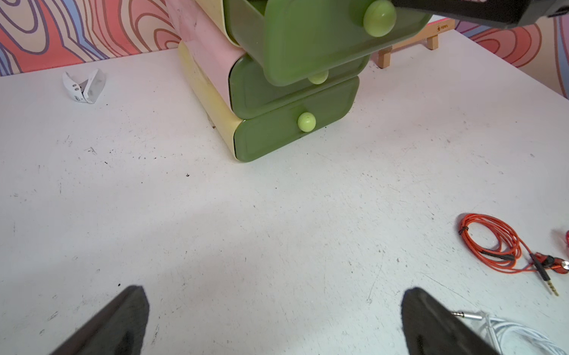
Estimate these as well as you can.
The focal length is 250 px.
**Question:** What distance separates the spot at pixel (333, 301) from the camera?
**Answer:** It's 258 mm away.

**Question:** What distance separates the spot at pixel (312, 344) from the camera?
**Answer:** It's 237 mm away.

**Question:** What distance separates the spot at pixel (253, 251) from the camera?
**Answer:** It's 277 mm away.

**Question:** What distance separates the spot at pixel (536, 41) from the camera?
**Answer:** It's 549 mm away.

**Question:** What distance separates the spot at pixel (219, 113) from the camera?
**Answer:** It's 312 mm away.

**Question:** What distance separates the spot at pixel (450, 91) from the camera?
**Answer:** It's 469 mm away.

